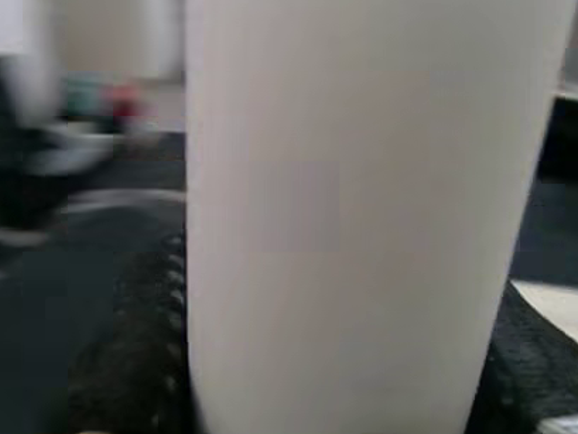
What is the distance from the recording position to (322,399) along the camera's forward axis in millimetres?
55

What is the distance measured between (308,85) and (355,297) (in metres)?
0.021

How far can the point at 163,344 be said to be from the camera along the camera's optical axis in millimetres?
62

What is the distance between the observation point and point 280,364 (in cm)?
5.4

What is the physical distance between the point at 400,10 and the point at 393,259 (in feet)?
0.077

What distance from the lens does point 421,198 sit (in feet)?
0.181

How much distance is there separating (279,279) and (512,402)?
2.9cm

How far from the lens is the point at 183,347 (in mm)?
63

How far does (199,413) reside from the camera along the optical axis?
2.37 inches

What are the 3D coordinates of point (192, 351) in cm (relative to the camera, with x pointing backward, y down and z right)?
(-6.0, 1.4, -1.0)

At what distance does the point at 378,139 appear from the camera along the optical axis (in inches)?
2.19

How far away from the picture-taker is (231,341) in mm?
56

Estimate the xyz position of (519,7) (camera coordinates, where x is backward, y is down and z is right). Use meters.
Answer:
(-0.057, -0.020, 0.022)

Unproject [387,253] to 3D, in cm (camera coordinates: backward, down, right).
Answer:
(-5.3, 0.3, 0.9)

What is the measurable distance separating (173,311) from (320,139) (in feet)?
0.088

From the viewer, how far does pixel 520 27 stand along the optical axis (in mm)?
58

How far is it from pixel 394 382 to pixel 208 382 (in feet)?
0.061
